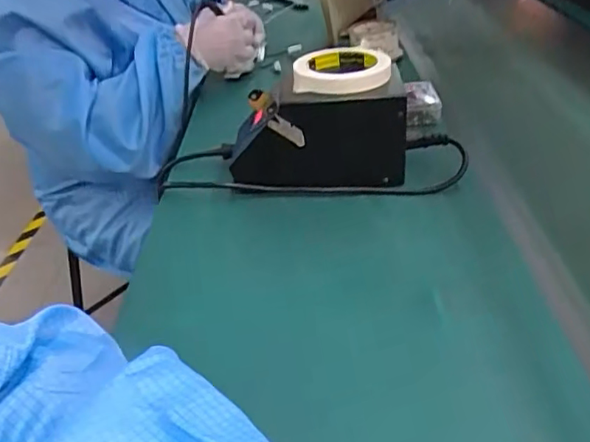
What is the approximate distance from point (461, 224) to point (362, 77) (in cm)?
19.7

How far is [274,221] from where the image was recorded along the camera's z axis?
631mm

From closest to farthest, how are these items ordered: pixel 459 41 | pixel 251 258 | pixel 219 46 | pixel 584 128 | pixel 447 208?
pixel 447 208
pixel 251 258
pixel 584 128
pixel 219 46
pixel 459 41

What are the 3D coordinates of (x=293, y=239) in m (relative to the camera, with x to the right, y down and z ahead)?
(-0.001, 0.022, 0.647)

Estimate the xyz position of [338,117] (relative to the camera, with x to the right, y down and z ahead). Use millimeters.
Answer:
(44, -102, 547)

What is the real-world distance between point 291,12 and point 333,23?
0.462 ft

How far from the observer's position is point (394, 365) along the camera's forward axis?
26.88 inches

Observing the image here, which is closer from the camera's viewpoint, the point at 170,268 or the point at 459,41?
the point at 170,268

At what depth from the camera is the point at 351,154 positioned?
57.0cm

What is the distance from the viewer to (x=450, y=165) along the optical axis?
590 mm

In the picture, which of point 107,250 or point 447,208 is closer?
point 447,208

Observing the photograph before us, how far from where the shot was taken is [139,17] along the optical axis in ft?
3.216

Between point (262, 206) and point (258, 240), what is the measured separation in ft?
0.173

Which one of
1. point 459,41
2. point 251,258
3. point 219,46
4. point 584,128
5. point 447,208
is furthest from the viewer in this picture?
point 459,41

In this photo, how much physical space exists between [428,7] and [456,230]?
0.542 m

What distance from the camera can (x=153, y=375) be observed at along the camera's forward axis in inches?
12.15

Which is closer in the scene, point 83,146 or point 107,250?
point 83,146

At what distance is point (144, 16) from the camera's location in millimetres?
995

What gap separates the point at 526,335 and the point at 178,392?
0.269m

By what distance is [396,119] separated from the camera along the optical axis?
1.775 feet

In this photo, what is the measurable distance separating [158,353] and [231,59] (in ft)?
2.164

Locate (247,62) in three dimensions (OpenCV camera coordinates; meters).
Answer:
(-0.077, -0.259, 0.922)

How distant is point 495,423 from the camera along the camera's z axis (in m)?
0.412
